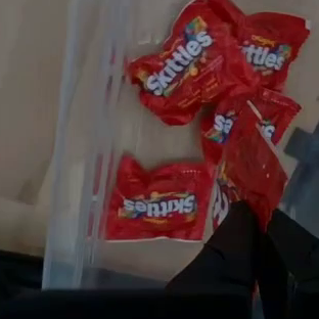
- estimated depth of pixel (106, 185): 273 mm
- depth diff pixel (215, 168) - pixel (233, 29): 37 mm
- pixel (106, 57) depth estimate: 243 mm
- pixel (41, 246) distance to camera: 283 mm
